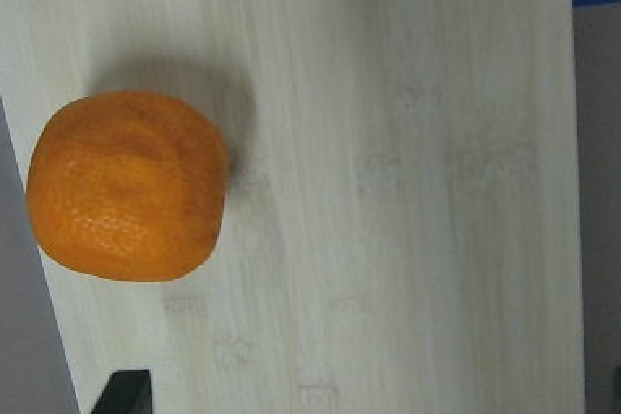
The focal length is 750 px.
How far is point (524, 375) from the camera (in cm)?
34.4
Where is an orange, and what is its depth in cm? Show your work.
Location: (127, 171)
Opposite edges: (30, 168), (222, 200)
Span in the image = sqrt((222 - 30)^2 + (200 - 168)^2) = 195 px
True span: about 6.9 cm
Distance = focal length * true span / span in the image = 750 * 6.9 / 195 = 26.5 cm
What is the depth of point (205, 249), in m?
0.28
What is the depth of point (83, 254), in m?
0.27
